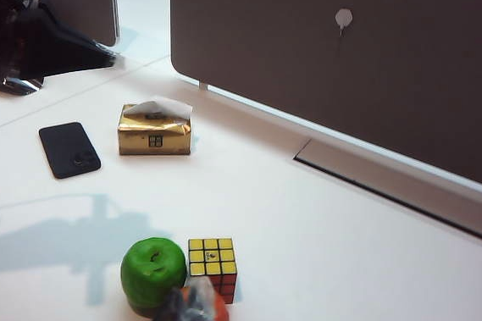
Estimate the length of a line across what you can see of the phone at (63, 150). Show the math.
True size ≈ 8.0 cm
Edge pixels: (46, 156), (89, 142)
Size in pixels = sqrt((89 - 46)^2 + (156 - 142)^2) = 45 px
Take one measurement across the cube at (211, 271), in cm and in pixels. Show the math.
True size ≈ 5.7 cm
Edge pixels: (189, 272), (237, 270)
Size in pixels = sqrt((237 - 189)^2 + (272 - 270)^2) = 48 px
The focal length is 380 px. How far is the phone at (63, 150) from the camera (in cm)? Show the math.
Depth = focal length * true size / size in pixels = 380 * 8.0 / 45 = 67.6 cm
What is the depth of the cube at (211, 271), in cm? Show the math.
Depth = focal length * true size / size in pixels = 380 * 5.7 / 48 = 45.1 cm
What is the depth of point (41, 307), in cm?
46.5
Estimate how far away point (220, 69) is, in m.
0.917
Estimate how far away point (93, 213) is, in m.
0.601
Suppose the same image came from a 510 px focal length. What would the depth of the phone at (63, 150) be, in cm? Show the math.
Depth = focal length * true size / size in pixels = 510 * 8.0 / 45 = 90.7 cm
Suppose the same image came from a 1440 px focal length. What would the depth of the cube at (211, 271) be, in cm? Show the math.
Depth = focal length * true size / size in pixels = 1440 * 5.7 / 48 = 171.0 cm
